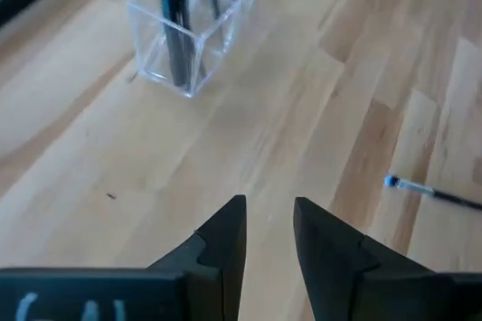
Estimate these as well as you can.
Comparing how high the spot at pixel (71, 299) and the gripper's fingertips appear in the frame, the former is lower.
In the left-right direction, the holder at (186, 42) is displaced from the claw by 5.9 cm to the left.
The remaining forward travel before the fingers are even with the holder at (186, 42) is 14.9 cm.
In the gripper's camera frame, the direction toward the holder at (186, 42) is up.
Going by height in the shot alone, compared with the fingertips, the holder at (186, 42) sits higher.
